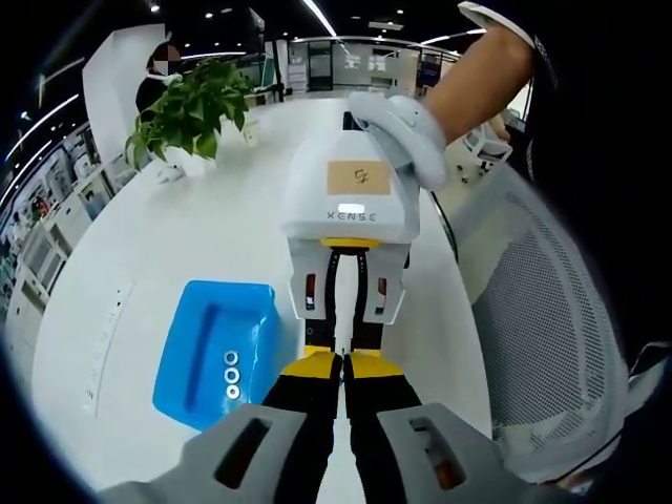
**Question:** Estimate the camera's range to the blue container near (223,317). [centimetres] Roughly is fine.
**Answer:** 25

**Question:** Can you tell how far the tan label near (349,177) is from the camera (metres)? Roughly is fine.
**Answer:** 0.09

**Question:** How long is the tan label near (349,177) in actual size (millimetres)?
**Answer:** 25

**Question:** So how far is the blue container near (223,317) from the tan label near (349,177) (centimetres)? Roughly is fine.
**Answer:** 25

